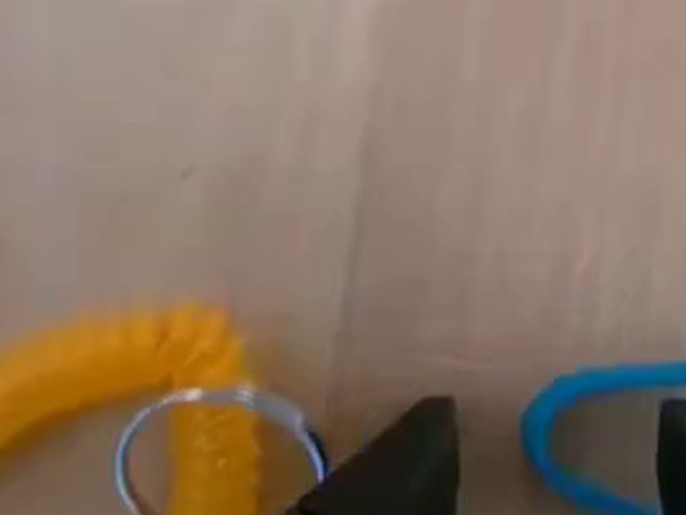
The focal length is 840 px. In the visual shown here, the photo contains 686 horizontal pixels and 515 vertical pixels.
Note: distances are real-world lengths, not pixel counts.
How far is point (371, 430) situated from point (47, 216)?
4.5 centimetres

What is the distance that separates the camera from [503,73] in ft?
0.344

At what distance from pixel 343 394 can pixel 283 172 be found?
28mm

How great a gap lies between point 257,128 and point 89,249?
2.4 cm

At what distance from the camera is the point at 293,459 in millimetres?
104

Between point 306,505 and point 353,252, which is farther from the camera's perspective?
point 353,252

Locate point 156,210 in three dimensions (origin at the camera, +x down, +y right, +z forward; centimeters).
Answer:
(-0.5, -2.1, 10.4)

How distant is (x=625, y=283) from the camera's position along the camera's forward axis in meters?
0.105

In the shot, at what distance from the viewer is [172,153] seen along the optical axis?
104 millimetres

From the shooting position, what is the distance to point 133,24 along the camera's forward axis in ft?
0.342

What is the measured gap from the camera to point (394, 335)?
0.104 m

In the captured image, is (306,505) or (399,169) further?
(399,169)

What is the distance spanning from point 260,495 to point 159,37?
0.182ft

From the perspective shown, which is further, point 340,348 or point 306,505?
point 340,348

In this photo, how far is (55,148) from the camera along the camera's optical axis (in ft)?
0.341

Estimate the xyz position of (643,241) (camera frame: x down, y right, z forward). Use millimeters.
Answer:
(-2, 39, 105)

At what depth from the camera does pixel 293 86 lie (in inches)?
4.11

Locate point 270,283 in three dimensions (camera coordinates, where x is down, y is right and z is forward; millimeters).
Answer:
(3, -8, 104)

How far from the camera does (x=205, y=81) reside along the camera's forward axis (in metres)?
0.104

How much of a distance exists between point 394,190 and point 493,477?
1.50 inches

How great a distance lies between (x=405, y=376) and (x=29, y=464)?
0.045 meters
